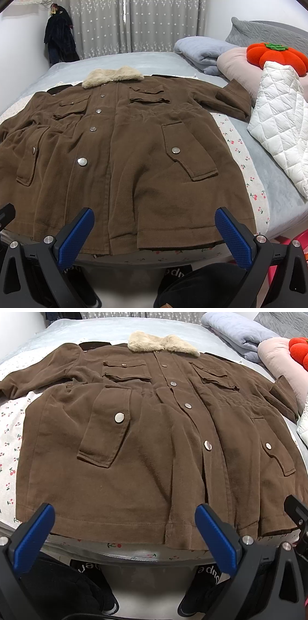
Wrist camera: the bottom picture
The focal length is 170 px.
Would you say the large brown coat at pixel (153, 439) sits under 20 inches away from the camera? Yes
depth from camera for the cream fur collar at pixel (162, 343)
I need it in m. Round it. About 0.49 meters
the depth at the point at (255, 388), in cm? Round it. About 38 centimeters
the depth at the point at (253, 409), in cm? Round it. About 32 centimeters
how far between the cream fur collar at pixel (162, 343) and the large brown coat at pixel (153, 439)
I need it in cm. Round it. About 49 centimeters
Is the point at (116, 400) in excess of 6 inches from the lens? Yes
